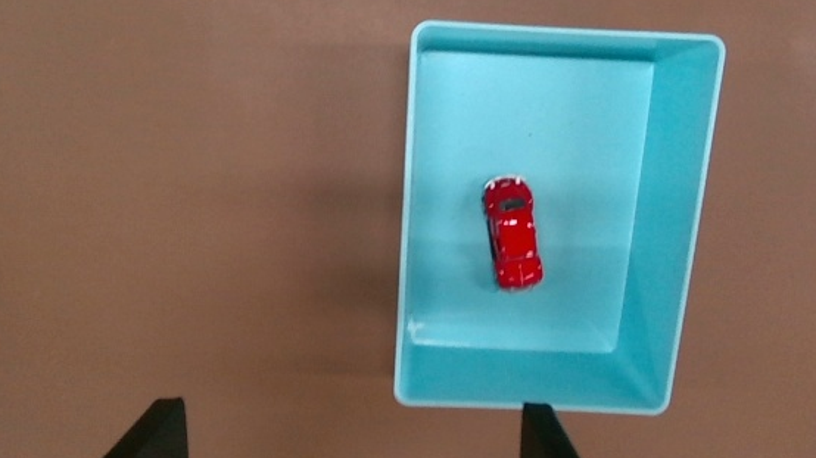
**Question:** Grasp planning: width of the red beetle toy? A rough figure will do.
**Answer:** The breadth of the red beetle toy is about 41 millimeters.

**Question:** Give me the range from the camera to the red beetle toy. A rough figure will do.
**Answer:** The distance between the lens and the red beetle toy is 519 millimeters.

**Question:** What's the range from the camera to the blue box? A rough figure will do.
**Answer:** The depth of the blue box is 490 millimeters.

**Question:** how big is the red beetle toy lengthwise
A rough figure will do.
**Answer:** The length of the red beetle toy is about 106 millimeters.

